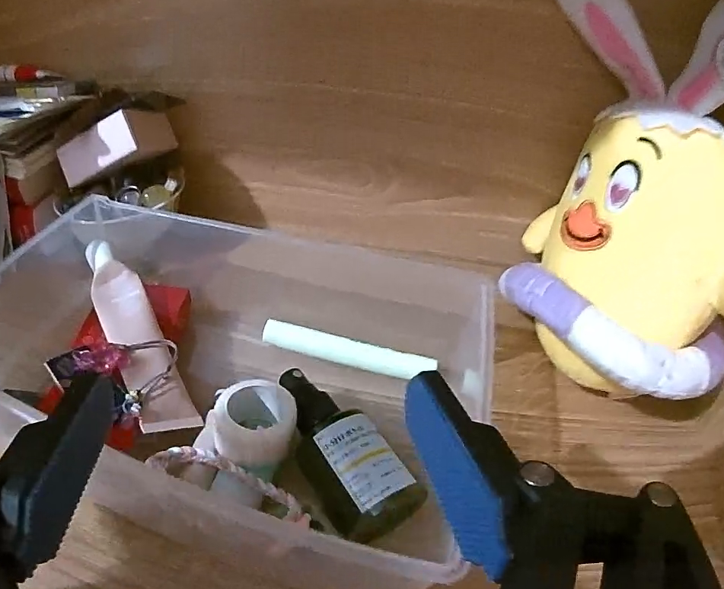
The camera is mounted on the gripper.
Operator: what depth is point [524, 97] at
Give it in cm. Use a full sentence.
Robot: Point [524, 97] appears at a camera distance of 31.2 cm.
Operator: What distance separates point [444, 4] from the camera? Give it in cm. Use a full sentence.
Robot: Looking through the camera, point [444, 4] is about 28.0 cm away.
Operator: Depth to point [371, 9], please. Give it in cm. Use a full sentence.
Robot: From where the picture was taken, point [371, 9] is about 28.8 cm away.
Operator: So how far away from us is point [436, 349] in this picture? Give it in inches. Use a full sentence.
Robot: From the lens, point [436, 349] is about 11.4 in away.
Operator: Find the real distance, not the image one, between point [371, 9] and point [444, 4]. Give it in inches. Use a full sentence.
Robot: Point [444, 4] lies at a distance from point [371, 9] of about 2.1 in.
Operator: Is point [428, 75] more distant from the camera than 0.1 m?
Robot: Yes
